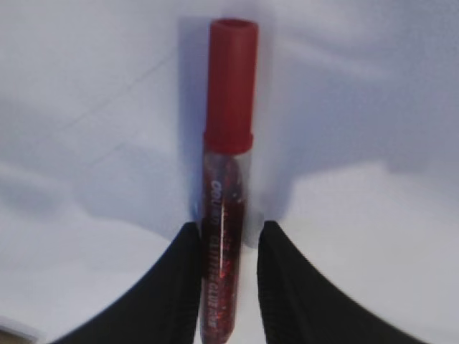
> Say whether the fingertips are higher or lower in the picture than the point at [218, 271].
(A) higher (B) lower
A
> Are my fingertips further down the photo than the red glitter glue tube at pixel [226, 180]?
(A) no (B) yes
B
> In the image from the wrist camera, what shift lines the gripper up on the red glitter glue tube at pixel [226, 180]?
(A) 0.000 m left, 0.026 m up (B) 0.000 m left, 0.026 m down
A
